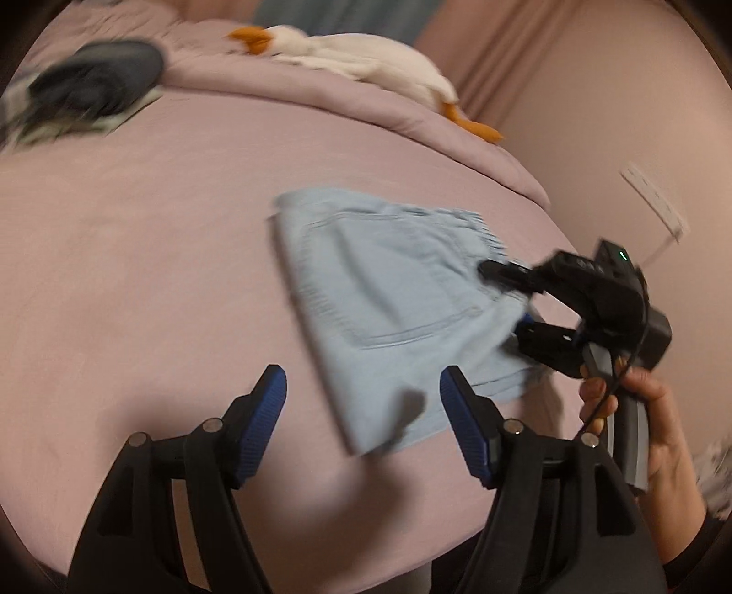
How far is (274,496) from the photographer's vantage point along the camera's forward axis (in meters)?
0.100

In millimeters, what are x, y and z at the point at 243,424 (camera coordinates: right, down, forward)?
(-39, 40, 74)

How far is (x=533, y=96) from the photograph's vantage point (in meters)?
1.016

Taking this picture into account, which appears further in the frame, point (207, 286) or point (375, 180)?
point (375, 180)

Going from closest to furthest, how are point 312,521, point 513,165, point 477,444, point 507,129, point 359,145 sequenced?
point 477,444 → point 312,521 → point 359,145 → point 513,165 → point 507,129

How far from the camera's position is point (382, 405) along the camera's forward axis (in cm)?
14.4

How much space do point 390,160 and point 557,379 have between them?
39.4 cm

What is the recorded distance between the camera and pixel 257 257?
185 mm

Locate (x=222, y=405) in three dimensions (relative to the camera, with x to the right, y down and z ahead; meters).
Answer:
(-0.072, 0.054, 0.116)

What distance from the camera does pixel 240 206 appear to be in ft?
0.684

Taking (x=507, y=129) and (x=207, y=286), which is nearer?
(x=207, y=286)

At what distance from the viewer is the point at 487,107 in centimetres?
118.3

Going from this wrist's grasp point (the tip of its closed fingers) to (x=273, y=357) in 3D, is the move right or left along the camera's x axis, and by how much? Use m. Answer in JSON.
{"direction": "left", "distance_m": 0.052}

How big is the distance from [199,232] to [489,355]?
0.242 m

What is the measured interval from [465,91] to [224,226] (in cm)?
147.7

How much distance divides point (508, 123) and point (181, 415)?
1.748 meters

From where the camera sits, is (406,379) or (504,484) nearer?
(504,484)

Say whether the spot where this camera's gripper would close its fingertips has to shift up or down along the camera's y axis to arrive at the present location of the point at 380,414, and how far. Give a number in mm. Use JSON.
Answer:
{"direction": "down", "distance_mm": 30}

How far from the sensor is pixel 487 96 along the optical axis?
3.626 ft

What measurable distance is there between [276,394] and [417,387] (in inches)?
3.53

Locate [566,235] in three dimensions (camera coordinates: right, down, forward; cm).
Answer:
(90.1, -27.3, 99.7)

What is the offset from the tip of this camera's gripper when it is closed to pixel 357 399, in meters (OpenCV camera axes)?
(-0.005, 0.021, 0.011)

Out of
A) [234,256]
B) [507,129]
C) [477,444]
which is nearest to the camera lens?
[477,444]

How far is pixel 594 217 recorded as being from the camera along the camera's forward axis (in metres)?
0.863

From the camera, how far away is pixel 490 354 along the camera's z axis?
0.667 feet

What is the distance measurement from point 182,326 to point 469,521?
0.207 metres

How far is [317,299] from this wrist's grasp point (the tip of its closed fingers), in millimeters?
59
